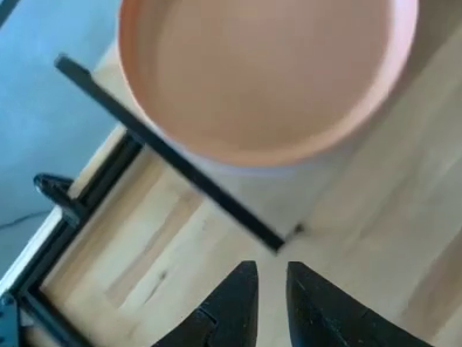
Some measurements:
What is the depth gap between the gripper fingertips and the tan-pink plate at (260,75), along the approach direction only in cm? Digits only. 17.5
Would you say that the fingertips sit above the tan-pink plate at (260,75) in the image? no
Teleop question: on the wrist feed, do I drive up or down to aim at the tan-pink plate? up
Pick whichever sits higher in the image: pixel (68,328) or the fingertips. the fingertips
